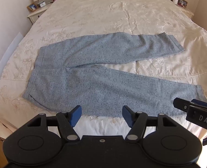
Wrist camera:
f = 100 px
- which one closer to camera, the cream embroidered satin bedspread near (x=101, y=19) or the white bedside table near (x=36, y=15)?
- The cream embroidered satin bedspread
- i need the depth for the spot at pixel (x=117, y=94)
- 400 mm
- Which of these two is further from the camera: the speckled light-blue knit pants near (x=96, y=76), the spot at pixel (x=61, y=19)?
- The spot at pixel (x=61, y=19)
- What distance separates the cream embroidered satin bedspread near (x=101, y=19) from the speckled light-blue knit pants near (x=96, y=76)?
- 502 mm
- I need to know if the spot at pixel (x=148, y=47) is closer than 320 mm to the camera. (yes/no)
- No
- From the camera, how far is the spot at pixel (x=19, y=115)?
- 374 mm
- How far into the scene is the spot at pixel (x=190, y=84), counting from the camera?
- 408 mm
